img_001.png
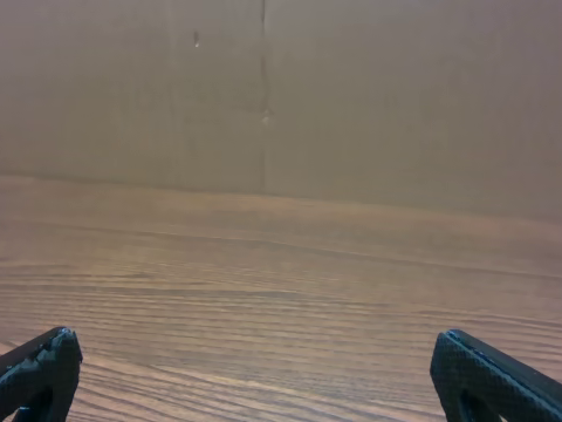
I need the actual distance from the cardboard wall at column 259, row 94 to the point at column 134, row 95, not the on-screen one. Roughly 20.7 centimeters.
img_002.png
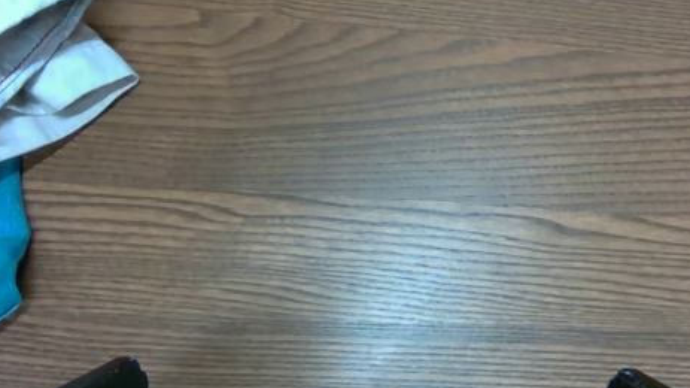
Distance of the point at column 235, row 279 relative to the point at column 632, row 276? Roughly 23.9 centimeters.
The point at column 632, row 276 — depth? Roughly 28.5 centimeters.
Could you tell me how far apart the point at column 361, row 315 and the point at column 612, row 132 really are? Roughly 20.8 centimeters.
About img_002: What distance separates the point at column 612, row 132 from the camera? Roughly 31.5 centimeters.
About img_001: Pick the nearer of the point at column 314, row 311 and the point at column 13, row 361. The point at column 13, row 361.
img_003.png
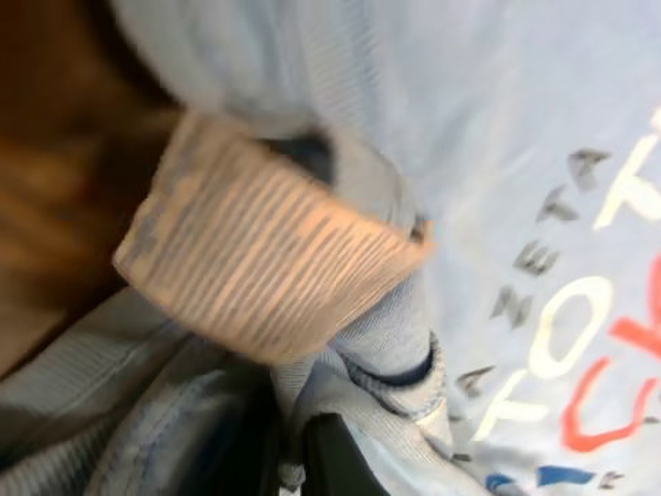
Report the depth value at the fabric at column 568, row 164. Roughly 13.6 centimeters.
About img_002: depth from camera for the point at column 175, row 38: Roughly 31.7 centimeters.
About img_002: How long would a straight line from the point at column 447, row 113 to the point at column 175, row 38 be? Roughly 18.0 centimeters.
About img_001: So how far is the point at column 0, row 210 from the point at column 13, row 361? Roughly 63.1 centimeters.
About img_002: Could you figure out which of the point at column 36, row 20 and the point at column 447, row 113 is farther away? The point at column 447, row 113.
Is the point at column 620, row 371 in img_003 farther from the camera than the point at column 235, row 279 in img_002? No.
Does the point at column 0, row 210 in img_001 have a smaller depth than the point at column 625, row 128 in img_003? No.
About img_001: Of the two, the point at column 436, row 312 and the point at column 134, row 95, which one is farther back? The point at column 134, row 95.
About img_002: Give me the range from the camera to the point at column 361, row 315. Roughly 27.0 centimeters.
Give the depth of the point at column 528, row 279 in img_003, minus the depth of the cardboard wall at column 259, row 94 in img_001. -42.8 centimeters.
